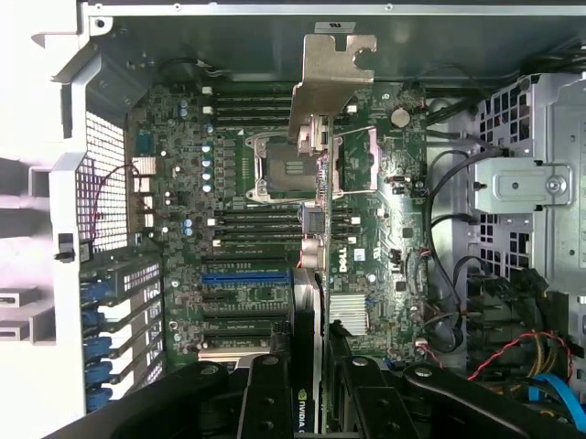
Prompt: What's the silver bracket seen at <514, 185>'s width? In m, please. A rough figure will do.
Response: 0.05 m.

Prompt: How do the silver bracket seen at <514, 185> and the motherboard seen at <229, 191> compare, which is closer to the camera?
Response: The silver bracket.

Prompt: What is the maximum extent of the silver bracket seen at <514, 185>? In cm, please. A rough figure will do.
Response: 8 cm.

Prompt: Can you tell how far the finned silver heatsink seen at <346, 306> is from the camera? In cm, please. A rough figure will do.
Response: 39 cm.

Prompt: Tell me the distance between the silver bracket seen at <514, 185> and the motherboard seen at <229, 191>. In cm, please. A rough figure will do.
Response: 27 cm.

